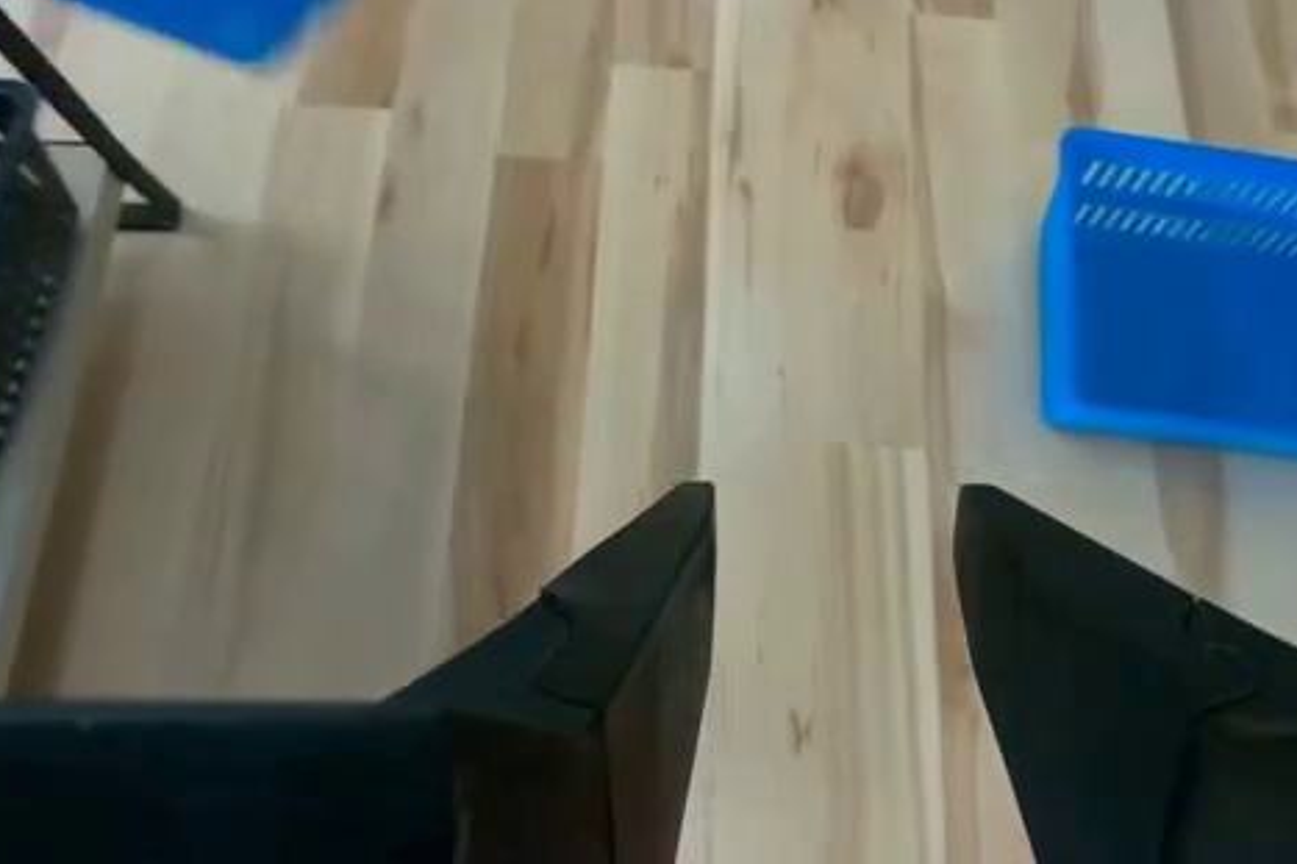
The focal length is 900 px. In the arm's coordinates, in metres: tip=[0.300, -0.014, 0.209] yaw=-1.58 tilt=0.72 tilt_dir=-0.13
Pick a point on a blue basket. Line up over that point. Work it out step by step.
Blue basket: pixel (1253, 326)
Where the gripper would land: (735, 654)
Gap right in the image ≈ 0.222 m
Gap up in the image ≈ 0.136 m
Image right, in the arm's axes = (cos(yaw), sin(yaw)) = (cos(-1.58), sin(-1.58)) = (-0.009, -1.000)
Image up, in the arm's axes = (-sin(yaw), cos(yaw)) = (1.000, -0.009)
Move = gap right · image right + gap up · image up = 0.222 · (-0.009, -1.000) + 0.136 · (1.000, -0.009) = (0.134, -0.223) m
Goal = tip + move = (0.300, -0.014) + (0.134, -0.223) = (0.434, -0.237) m
Distance to move = √(0.134² + (-0.223)²) = 0.260 m
Lined up already (within 0.02 m)? 0.260 ≥ 0.02, so no
